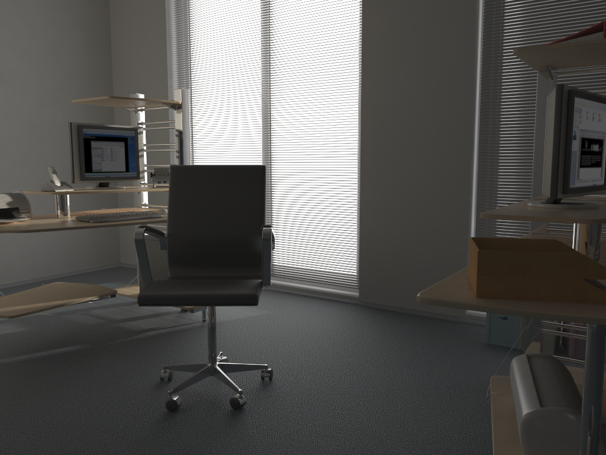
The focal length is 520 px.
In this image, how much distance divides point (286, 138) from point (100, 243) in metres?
2.28

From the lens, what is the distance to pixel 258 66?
14.7 ft

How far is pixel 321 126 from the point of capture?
420 cm

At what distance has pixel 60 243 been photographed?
4.92m

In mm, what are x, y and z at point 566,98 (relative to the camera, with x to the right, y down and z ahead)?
(871, -428, 1737)

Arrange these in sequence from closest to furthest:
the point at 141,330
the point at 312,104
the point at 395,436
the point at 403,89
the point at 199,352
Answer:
the point at 395,436 < the point at 199,352 < the point at 141,330 < the point at 403,89 < the point at 312,104

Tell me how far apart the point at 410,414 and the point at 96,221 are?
1.90 m

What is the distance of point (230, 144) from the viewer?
474 centimetres

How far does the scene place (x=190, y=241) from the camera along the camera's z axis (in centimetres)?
257

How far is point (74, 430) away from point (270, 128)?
284cm

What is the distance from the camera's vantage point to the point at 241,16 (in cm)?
441

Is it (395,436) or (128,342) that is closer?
(395,436)

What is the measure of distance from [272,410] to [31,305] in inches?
60.5

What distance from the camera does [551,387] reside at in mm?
1455

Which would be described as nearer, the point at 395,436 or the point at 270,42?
the point at 395,436

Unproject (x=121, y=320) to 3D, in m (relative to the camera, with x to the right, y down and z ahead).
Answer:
(-1.23, 0.63, 3.57)

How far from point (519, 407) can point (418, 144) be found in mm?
2412

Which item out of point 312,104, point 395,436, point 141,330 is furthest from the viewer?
point 312,104

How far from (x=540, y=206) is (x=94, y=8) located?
4.71 m

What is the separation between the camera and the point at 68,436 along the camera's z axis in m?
2.04

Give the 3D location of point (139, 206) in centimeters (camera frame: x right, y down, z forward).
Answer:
(-123, -16, 394)

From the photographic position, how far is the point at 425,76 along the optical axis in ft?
11.5

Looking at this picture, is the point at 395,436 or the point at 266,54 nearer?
the point at 395,436
